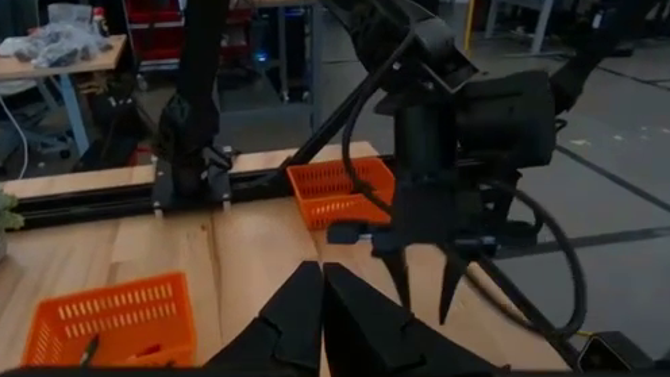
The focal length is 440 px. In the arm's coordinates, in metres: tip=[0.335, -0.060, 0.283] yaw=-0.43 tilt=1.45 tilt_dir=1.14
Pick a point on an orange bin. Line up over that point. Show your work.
Orange bin: pixel (137, 312)
Where the gripper would land: below the image
Offset right in the image ≈ -0.190 m
Offset up in the image ≈ 0.296 m
Image right, in the arm's axes = (cos(yaw), sin(yaw)) = (cos(-0.43), sin(-0.43)) = (0.909, -0.417)
Image up, in the arm's axes = (-sin(yaw), cos(yaw)) = (0.417, 0.909)
Move = offset right * image right + offset up * image up = -0.190 * (0.909, -0.417) + 0.296 * (0.417, 0.909) = (-0.049, 0.348) m
Goal = tip + move = (0.335, -0.060) + (-0.049, 0.348) = (0.286, 0.288) m
Length of the move = sqrt((-0.049)^2 + 0.348^2) = 0.351 m
Lined up before moving (within 0.02 m)? 0.351 >= 0.02, so no
